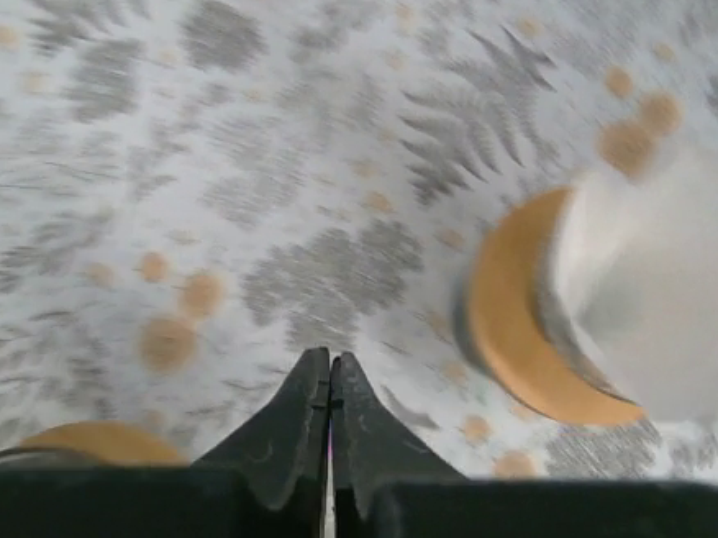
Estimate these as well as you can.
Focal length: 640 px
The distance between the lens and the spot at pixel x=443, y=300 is 45.7 centimeters.
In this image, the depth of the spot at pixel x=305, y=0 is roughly 48.8 centimeters.
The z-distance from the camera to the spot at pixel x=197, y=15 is 47.8 centimeters.
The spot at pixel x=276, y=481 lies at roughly 7.4 centimeters from the camera.
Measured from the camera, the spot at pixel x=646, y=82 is 50.0 centimeters away.
